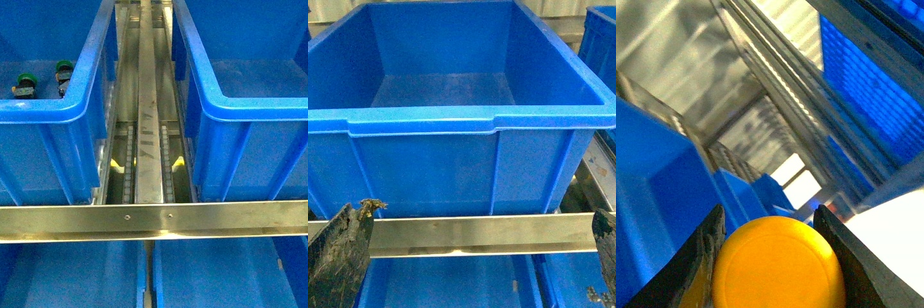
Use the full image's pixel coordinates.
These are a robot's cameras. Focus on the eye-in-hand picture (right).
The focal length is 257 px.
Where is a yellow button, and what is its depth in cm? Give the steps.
Location: (778, 264)
Opposite edges: (716, 262), (838, 262)
Size in the image = 838 - 716 = 122 px
True size ≈ 3.6 cm
Distance from the camera = focal length × true size / size in the image = 257 × 3.6 / 122 = 7.6 cm
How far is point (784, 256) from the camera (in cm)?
7.3
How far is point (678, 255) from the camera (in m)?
0.07
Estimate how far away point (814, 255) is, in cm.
7.2
